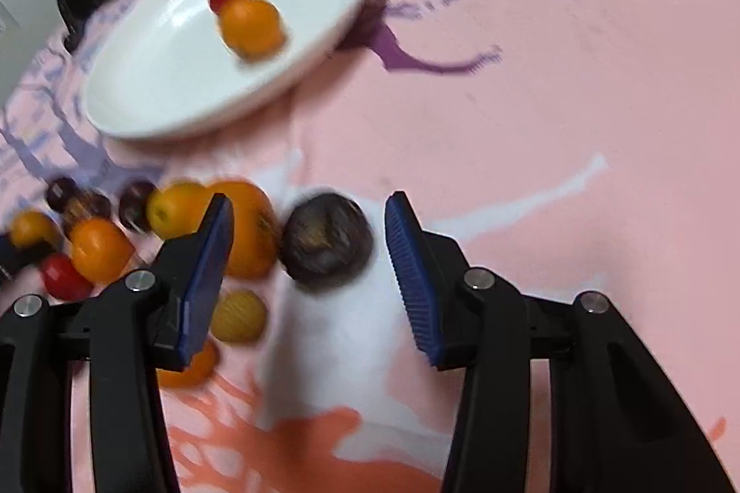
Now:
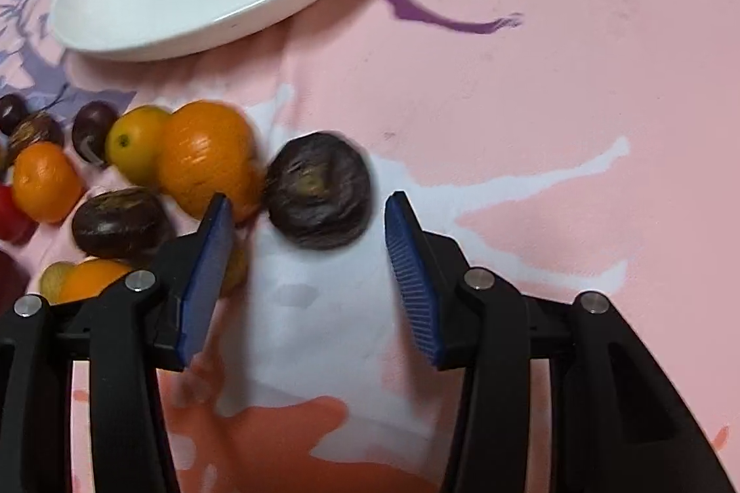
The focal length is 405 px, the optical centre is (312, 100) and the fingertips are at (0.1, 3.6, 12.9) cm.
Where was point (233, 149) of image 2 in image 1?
[252, 213]
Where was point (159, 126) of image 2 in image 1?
[189, 198]
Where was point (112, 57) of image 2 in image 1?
[142, 138]
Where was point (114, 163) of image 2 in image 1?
[154, 230]
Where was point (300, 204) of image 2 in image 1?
[308, 253]
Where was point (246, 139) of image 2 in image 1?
[263, 204]
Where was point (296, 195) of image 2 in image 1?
[304, 245]
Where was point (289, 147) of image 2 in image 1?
[298, 207]
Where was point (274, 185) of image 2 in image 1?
[287, 241]
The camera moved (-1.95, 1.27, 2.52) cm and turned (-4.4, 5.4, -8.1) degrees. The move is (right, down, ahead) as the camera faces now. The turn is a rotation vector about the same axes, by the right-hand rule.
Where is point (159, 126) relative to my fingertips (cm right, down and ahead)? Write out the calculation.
Same point in image 1: (189, 198)
Lens distortion: small
Corrected for the turn = (189, 198) rotated by (4.4, -5.4, 8.1) degrees = (137, 147)
Disparity in x = 137 - 159 = -22 px
Pixels from centre = 137 - 312 = -175 px
Depth = (focal length * move right - pixels from centre * move ahead) / disparity = (405 * (-1.95) - (-175) * 2.52) / (-22) = (-789.75 - (-441)) / (-22) = -348.75 / (-22) = 15.9 cm
Right of the camera: about -6.4 cm
Down from the camera: about 1.1 cm
From the fingertips = (right, down, depth) - fingertips = (-6.4, 1.1, 15.9) - (0.1, 3.6, 12.9) = (-6.5, -2.5, 3.0) cm
Is that point where the fingertips would close? no
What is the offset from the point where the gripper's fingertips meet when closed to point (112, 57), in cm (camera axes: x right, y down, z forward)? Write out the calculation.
Same point in image 1: (142, 138)
Lens distortion: too large to triangulate
Depth: about 18.8 cm
Right of the camera: about -10.2 cm
Down from the camera: about -2.2 cm
From the fingertips = (right, down, depth) - fingertips = (-10.2, -2.2, 18.8) - (0.1, 3.6, 12.9) = (-10.3, -5.8, 5.9) cm
Is that point where the fingertips would close? no
